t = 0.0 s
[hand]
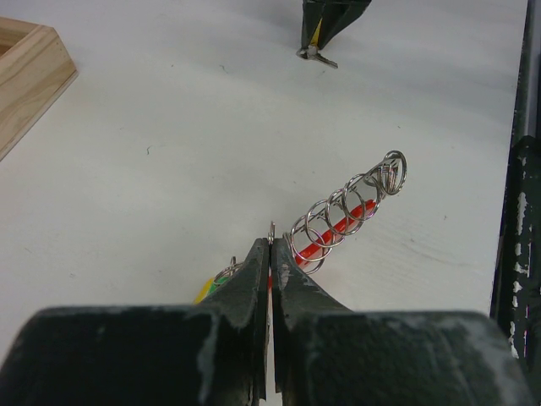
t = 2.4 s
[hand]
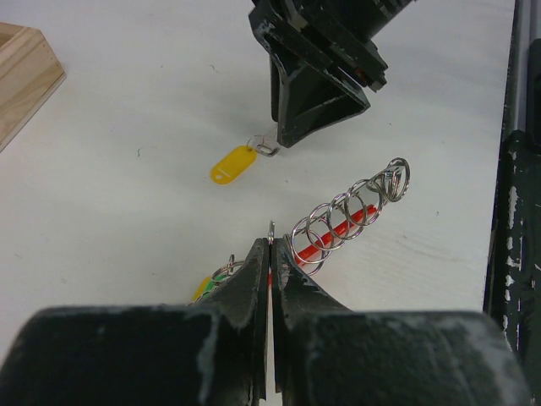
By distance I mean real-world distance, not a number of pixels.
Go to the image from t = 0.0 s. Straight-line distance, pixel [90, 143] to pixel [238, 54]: 19.3 cm.
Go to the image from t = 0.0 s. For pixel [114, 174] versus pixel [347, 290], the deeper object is pixel [114, 174].
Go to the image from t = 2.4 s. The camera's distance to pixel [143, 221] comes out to 26.0 cm.
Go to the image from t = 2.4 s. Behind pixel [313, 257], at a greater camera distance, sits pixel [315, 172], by 5.1 cm.
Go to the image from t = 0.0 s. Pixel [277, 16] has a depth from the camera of 43.3 cm.
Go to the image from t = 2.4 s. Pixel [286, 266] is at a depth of 10.6 cm.
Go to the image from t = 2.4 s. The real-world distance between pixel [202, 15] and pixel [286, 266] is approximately 42.7 cm.
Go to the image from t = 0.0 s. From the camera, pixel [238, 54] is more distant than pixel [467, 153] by 7.3 cm.
